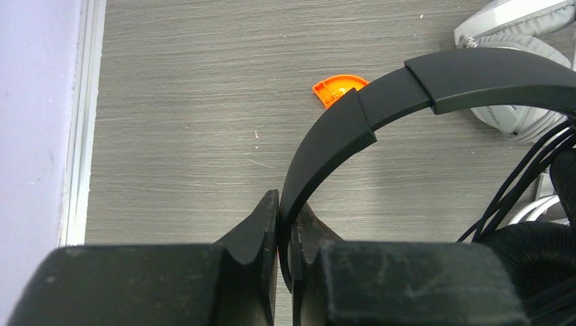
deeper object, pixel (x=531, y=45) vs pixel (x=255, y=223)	pixel (x=531, y=45)
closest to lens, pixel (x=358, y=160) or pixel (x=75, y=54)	pixel (x=358, y=160)
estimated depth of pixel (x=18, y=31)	40.6 cm
